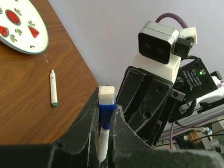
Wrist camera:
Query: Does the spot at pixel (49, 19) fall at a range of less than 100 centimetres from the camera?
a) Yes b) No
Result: a) Yes
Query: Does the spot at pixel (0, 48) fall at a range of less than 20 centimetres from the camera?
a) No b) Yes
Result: a) No
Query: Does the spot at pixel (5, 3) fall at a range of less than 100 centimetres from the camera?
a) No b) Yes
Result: b) Yes
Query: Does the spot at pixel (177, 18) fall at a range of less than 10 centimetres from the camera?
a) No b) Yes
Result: a) No
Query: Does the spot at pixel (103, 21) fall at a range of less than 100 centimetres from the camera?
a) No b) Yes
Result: b) Yes
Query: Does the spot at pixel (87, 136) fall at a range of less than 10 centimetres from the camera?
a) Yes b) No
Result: a) Yes
